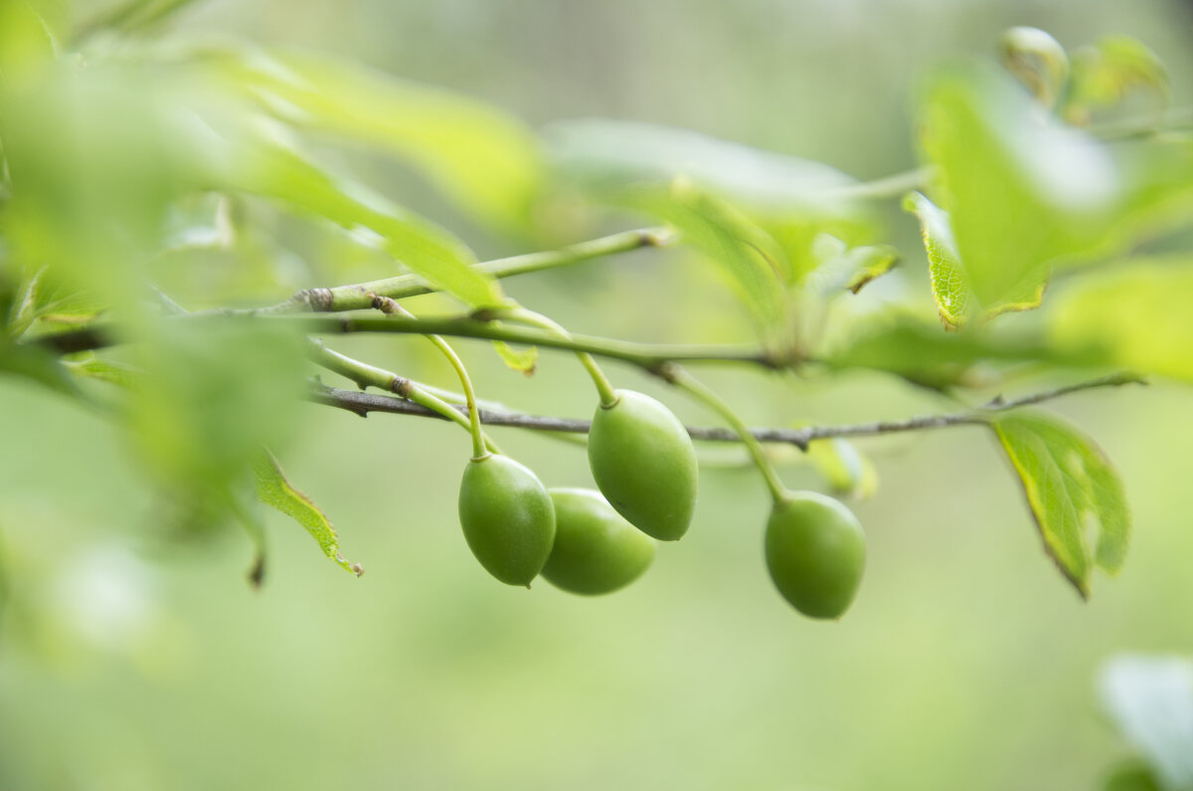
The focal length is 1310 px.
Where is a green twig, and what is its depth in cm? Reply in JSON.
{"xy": [490, 268], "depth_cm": 18.9}
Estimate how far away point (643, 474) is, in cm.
18.3
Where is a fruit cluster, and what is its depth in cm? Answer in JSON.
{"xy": [642, 515], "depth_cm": 18.6}
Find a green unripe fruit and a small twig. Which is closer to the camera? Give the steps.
Green unripe fruit: pixel (644, 464), depth ≈ 18.3 cm
Small twig: pixel (721, 433), depth ≈ 20.7 cm
Compare the depths: 18.3 < 20.7
Closer: green unripe fruit
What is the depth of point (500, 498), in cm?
18.3
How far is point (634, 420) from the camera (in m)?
0.18
